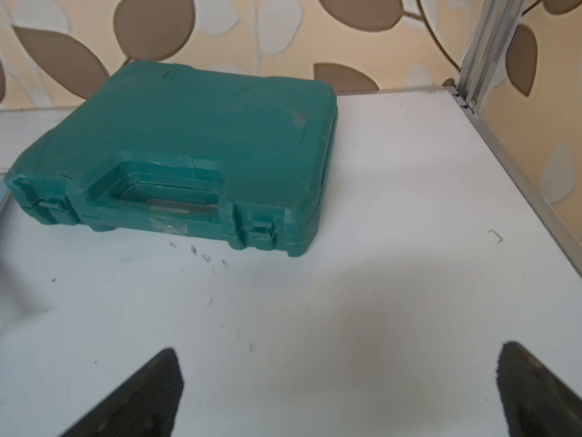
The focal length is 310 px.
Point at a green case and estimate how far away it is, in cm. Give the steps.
Location: (196, 153)
Edge pixels: (43, 135), (327, 171)
Size in pixels = √((327 − 43)² + (171 − 135)²) = 286 px
Physical size ≈ 24.1 cm
Distance = focal length × physical size ÷ size in pixels = 310 × 24.1 ÷ 286 = 26.1 cm
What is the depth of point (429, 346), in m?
0.225
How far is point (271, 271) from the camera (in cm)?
25.7
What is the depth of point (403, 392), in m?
0.205
